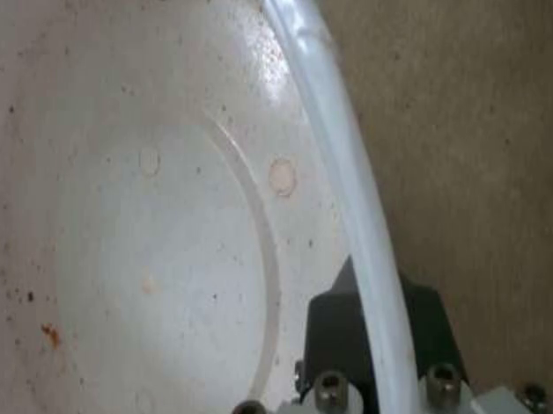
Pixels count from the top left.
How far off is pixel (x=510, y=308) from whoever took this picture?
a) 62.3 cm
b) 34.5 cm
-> a) 62.3 cm
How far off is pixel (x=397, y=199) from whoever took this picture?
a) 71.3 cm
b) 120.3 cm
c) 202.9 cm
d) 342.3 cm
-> a) 71.3 cm
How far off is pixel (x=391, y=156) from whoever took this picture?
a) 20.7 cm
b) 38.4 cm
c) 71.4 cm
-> c) 71.4 cm
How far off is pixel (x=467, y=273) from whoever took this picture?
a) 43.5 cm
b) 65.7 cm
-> b) 65.7 cm
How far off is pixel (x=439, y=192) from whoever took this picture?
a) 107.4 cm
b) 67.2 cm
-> b) 67.2 cm
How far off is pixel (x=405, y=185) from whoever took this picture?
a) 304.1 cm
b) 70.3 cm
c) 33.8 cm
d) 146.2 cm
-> b) 70.3 cm
